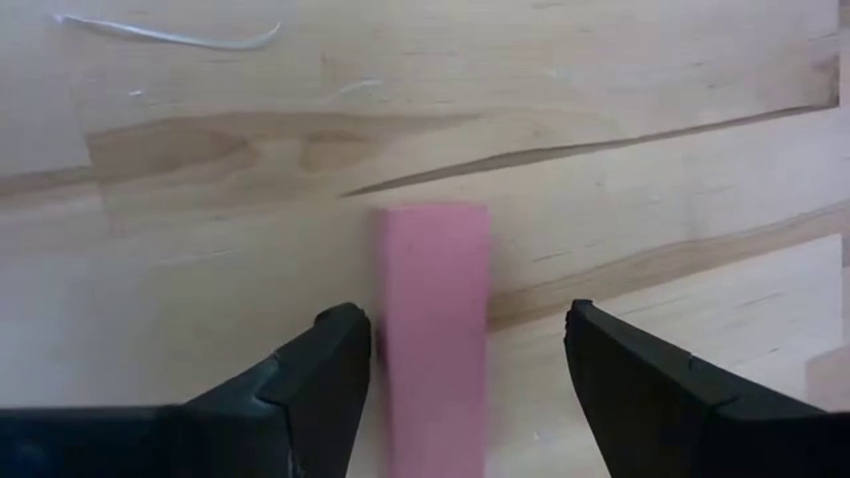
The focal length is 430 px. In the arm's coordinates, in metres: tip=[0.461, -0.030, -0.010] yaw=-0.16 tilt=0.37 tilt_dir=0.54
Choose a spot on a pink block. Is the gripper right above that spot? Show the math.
Pink block: at (432, 333)
Going straight down, the gripper lands at: (468, 318)
Offset right in the picture ≈ -0.012 m
Offset up in the picture ≈ 0.001 m
Picture right, in the arm's axes = (cos(yaw), sin(yaw)) = (cos(-0.16), sin(-0.16)) = (0.987, -0.159)
Picture up, in the arm's axes = (-sin(yaw), cos(yaw)) = (0.159, 0.987)
Move = offset right · picture right + offset up · picture up = -0.012 · (0.987, -0.159) + 0.001 · (0.159, 0.987) = (-0.012, 0.003) m
New position = tip + move = (0.461, -0.030) + (-0.012, 0.003) = (0.449, -0.027) m
Distance to move = √((-0.012)² + 0.003²) = 0.012 m
Lined up (within 0.02 m)? 0.012 < 0.02, so yes
